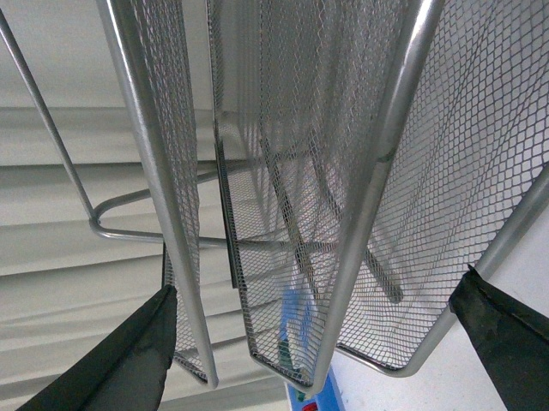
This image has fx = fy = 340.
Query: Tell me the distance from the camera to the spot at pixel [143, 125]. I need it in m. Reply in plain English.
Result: The spot at pixel [143, 125] has a depth from the camera of 0.081 m.
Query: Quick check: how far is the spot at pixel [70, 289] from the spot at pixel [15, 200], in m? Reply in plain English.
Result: The spot at pixel [70, 289] and the spot at pixel [15, 200] sit about 0.205 m from each other.
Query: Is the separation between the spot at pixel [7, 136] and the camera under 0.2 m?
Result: No
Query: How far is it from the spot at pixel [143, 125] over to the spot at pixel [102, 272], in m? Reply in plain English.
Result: The estimated distance from the spot at pixel [102, 272] to the spot at pixel [143, 125] is 0.564 m.
